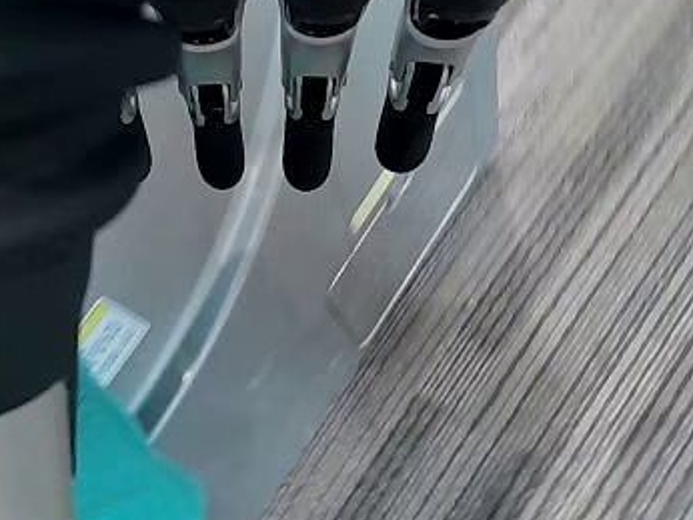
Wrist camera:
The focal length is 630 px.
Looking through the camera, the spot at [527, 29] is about 48.4 centimeters away.
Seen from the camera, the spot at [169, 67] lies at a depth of 6.5 centimeters.
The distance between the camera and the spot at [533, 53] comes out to 47.6 centimeters.
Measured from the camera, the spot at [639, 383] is 37.6 centimeters away.
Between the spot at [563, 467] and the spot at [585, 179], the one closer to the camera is the spot at [563, 467].
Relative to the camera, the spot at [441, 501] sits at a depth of 36.8 centimeters.
